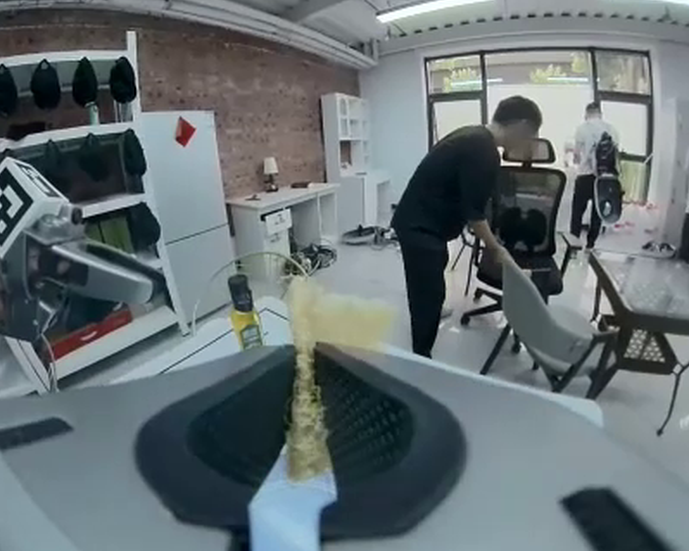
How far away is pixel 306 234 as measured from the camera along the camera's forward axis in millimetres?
2963

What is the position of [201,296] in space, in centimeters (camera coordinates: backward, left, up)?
(-180.3, 106.5, -19.1)

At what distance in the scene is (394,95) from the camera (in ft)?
11.983

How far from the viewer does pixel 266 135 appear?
256.5cm

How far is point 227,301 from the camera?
6.668 ft

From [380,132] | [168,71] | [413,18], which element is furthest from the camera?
[380,132]

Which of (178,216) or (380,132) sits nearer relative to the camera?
(178,216)

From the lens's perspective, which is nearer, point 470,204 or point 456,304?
point 470,204

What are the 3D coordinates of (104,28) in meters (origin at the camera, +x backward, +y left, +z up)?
(-0.866, 1.773, 1.763)

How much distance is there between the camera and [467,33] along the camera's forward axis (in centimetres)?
260.5

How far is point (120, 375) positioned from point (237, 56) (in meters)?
3.008

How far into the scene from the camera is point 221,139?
2125mm

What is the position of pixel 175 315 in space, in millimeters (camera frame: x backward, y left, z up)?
(-1628, 1169, -327)

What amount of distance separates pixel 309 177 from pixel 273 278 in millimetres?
1657

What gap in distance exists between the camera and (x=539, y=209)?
60.75 inches

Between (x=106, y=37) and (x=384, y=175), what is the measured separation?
3882 millimetres

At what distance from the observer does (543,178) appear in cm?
147.1

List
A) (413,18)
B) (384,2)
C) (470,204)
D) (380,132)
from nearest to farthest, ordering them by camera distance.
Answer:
(470,204), (384,2), (413,18), (380,132)

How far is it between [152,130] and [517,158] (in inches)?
93.98

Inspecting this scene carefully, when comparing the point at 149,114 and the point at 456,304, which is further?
the point at 456,304

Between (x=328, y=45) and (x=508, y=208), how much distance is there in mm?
2894

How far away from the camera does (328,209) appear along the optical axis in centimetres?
304.0

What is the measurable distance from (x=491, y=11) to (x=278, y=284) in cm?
430.0
